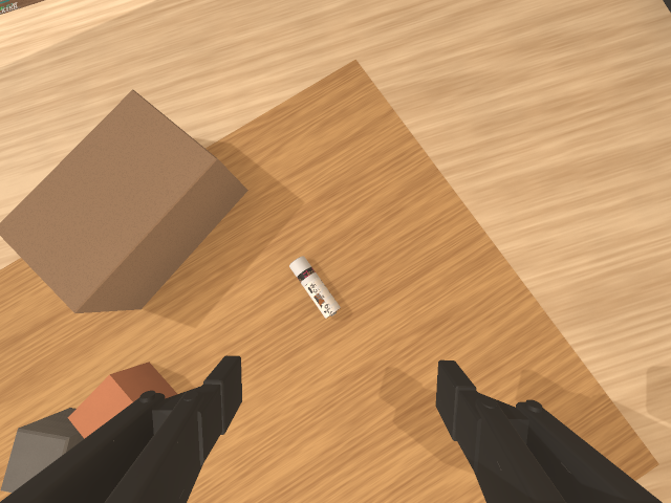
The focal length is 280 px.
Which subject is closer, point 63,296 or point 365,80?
point 63,296

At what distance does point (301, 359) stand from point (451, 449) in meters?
0.125

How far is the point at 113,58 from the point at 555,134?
0.413m

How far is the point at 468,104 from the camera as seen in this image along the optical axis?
0.797ft

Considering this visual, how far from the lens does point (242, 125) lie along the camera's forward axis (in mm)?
252

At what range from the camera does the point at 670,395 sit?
199 mm

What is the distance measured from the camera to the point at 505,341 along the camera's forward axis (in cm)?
20.9

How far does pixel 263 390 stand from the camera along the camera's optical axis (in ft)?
0.698

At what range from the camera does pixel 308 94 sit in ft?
0.825

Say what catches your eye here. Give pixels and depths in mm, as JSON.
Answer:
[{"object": "box", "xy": [122, 211], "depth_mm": 181}, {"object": "block", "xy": [117, 396], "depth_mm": 182}, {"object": "battery", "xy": [315, 286], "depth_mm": 209}]

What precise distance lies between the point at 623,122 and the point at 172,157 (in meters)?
0.357

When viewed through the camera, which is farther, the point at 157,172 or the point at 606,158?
the point at 606,158

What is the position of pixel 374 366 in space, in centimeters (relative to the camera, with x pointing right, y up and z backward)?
(3.0, -8.7, -21.1)

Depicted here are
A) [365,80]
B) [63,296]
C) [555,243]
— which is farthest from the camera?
[365,80]

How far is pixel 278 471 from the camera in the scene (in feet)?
0.667

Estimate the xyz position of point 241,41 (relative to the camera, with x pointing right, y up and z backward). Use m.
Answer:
(-0.090, 0.201, -0.266)

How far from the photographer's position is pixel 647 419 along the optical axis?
19.7 centimetres

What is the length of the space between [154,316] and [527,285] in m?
0.299
